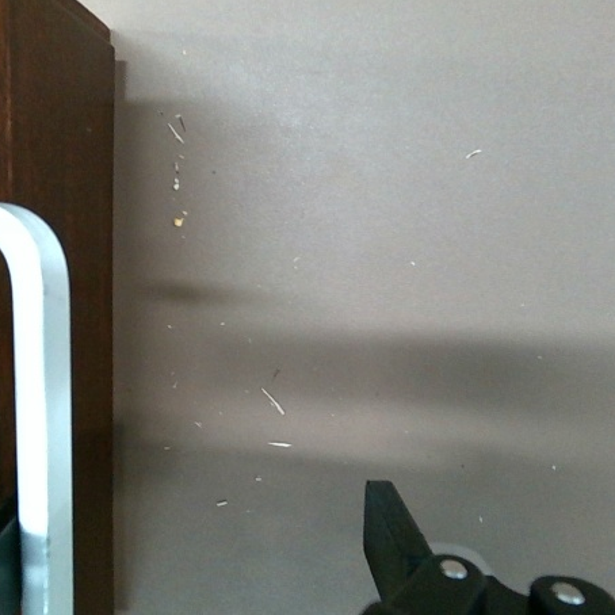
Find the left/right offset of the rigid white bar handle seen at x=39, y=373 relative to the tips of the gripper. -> 3.4 cm to the left
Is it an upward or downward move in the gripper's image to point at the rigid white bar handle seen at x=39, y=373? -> up
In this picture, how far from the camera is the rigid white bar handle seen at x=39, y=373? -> ~11.4 cm
